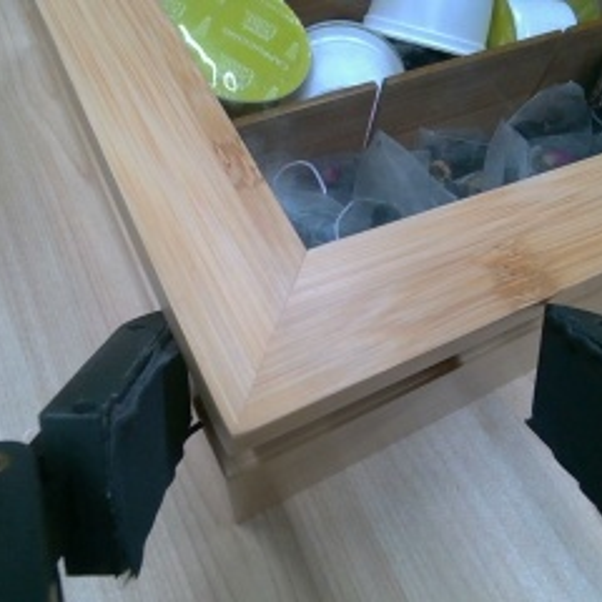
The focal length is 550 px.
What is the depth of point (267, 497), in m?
0.144
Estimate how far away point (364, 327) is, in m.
0.084
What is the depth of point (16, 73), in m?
0.236
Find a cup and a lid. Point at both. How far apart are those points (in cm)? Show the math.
Cup: at (442, 26), depth: about 18.3 cm
Lid: at (244, 33), depth: about 16.1 cm
Offset across the image: about 6.5 cm
Depth offset = 18.3 - 16.1 = 2.2 cm
Straight-line distance = sqrt(offset across the image^2 + depth offset^2) = sqrt(6.5^2 + 2.2^2) = 6.9 cm
